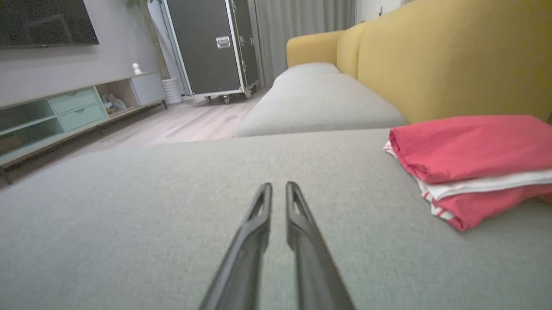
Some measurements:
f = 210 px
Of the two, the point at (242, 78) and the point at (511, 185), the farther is the point at (242, 78).
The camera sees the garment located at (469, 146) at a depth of 9 inches.
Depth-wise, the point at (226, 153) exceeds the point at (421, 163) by 6 inches.
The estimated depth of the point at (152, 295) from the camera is 7 inches.
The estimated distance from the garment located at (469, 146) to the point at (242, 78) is 105 inches.
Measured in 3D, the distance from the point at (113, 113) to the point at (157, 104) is 36 inches.
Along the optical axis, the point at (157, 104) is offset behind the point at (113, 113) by 34 inches.
